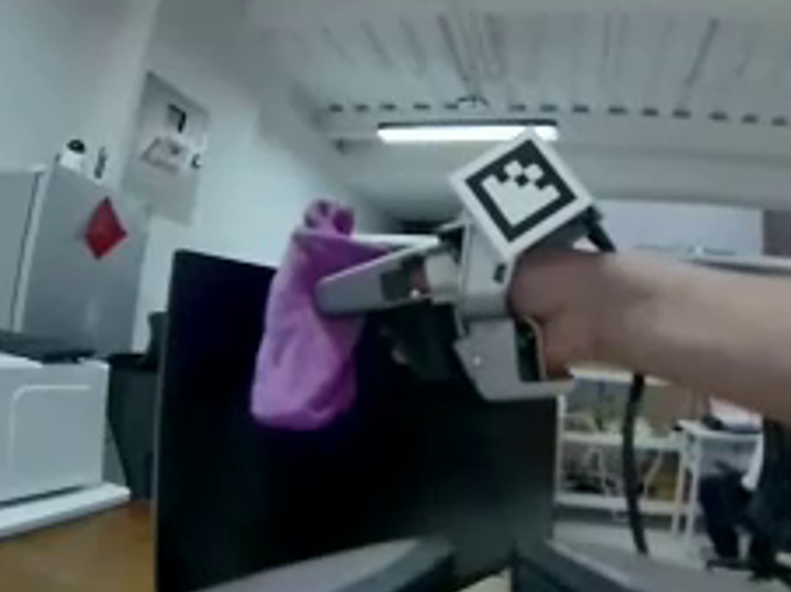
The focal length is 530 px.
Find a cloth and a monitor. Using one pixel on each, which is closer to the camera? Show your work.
Cloth: pixel (302, 331), depth: about 33.5 cm
Monitor: pixel (243, 443), depth: about 37.6 cm
Compare the depths: 33.5 < 37.6
Answer: cloth
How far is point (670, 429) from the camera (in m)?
3.21
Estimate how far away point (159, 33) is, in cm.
192.2
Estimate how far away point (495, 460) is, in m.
0.63
